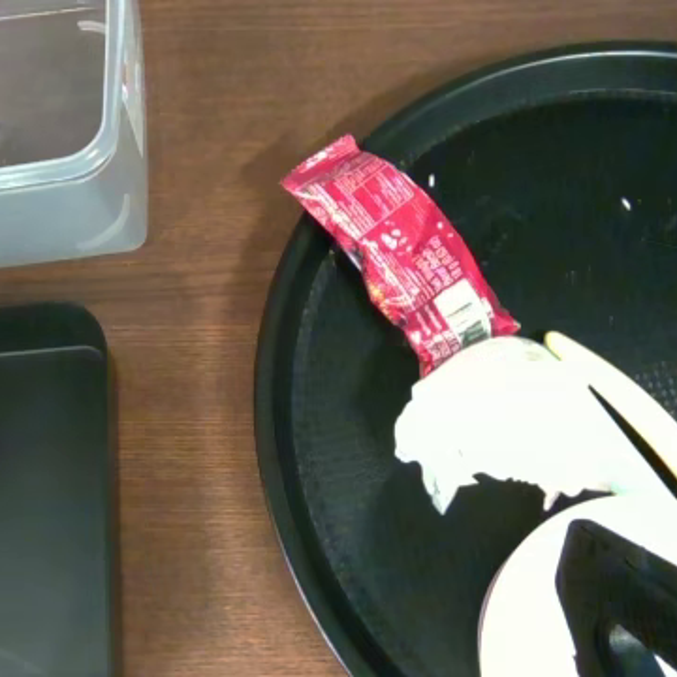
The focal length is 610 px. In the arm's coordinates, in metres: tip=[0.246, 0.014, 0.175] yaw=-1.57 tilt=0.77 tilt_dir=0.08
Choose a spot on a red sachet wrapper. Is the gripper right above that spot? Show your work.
Red sachet wrapper: pixel (367, 204)
Where the gripper would land: (293, 542)
Gap right in the image: about 0.034 m
Gap up in the image: about 0.145 m
Image right, in the arm's axes = (cos(yaw), sin(yaw)) = (cos(-1.57), sin(-1.57)) = (0.001, -1.000)
Image up, in the arm's axes = (-sin(yaw), cos(yaw)) = (1.000, 0.001)
Move = gap right * image right + gap up * image up = 0.034 * (0.001, -1.000) + 0.145 * (1.000, 0.001) = (0.145, -0.034) m
New position = tip + move = (0.246, 0.014) + (0.145, -0.034) = (0.391, -0.020) m
Length of the move = sqrt(0.145^2 + (-0.034)^2) = 0.149 m
Lined up (within 0.02 m)? 0.149 >= 0.02, so no
